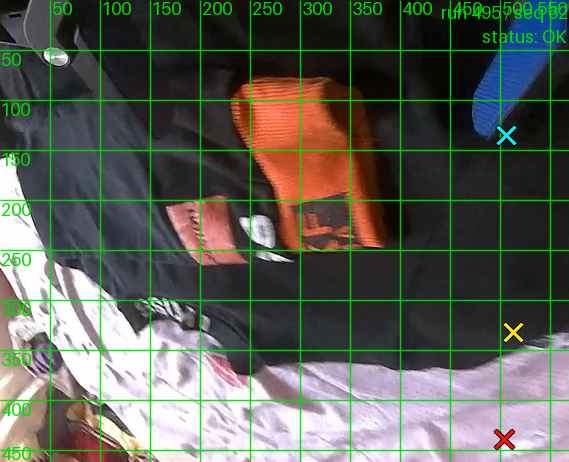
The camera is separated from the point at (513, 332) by 15.6 centimetres.
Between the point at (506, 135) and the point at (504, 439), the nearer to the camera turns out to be the point at (506, 135).
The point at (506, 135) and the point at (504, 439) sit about 25.3 centimetres from each other.
